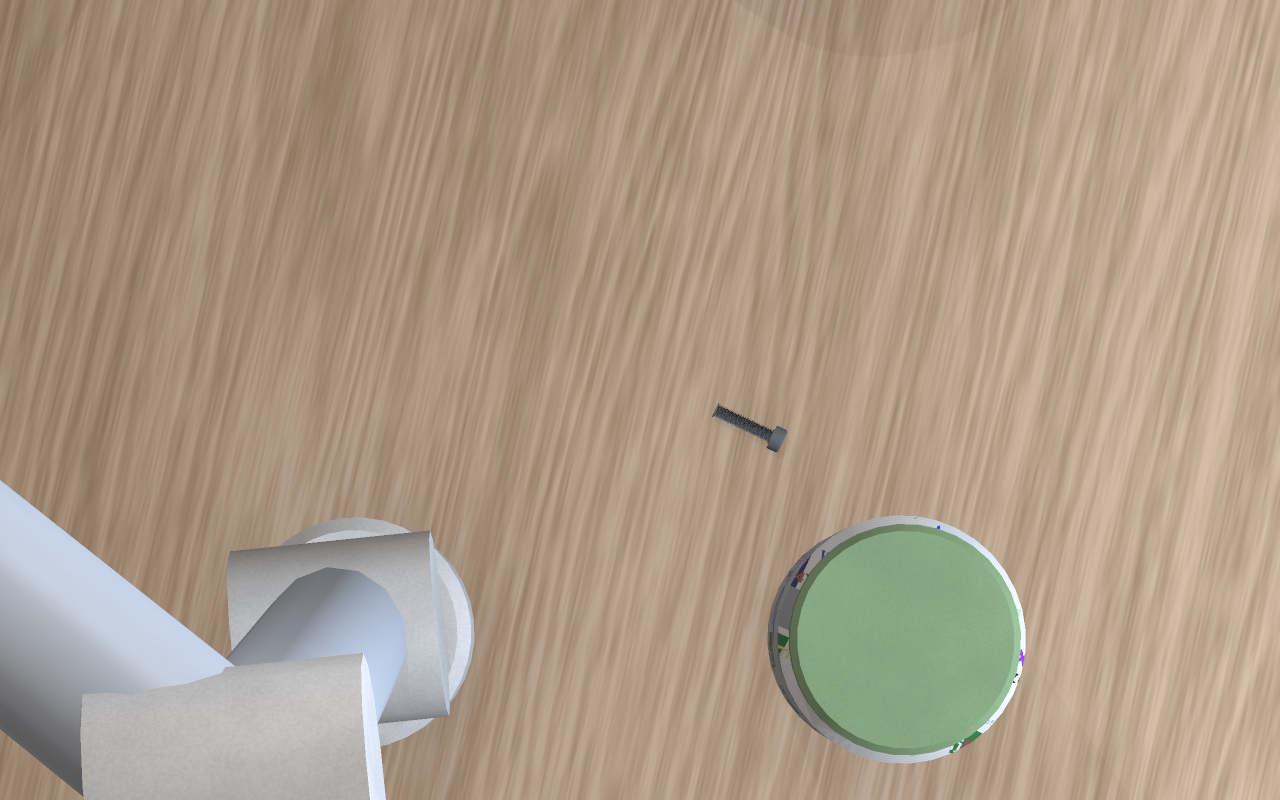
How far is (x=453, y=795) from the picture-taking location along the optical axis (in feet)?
4.689

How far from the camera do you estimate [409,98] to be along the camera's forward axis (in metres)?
1.440

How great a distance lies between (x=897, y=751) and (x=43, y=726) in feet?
1.251

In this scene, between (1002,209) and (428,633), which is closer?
(428,633)

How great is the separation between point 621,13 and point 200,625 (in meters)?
0.232

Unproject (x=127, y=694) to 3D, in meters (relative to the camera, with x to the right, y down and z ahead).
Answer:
(-0.106, 0.061, 0.953)

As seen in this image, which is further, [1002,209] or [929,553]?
[1002,209]

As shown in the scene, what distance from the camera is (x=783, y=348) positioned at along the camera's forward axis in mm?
1436

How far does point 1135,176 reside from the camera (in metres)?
1.438

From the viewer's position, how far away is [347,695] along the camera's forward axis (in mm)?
947

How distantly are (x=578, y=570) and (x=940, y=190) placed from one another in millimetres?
164

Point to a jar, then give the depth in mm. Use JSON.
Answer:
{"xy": [897, 639], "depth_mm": 1286}

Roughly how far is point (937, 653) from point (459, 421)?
21.4 cm

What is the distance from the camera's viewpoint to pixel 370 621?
47.72 inches

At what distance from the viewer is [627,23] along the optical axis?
1.441 m

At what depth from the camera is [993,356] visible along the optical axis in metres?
1.435

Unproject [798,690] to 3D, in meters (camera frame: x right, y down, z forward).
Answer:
(0.045, 0.082, 1.303)
